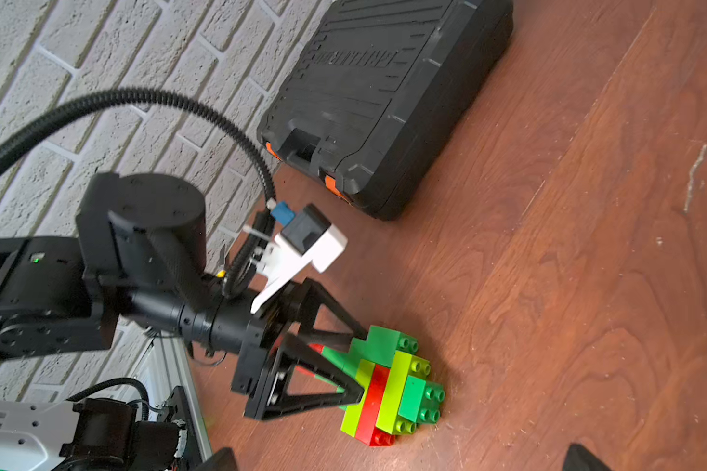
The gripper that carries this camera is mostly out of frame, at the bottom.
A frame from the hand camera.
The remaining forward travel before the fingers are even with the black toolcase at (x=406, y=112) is 0.311 meters.
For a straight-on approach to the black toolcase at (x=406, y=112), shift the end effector 0.001 meters right and 0.083 meters up.
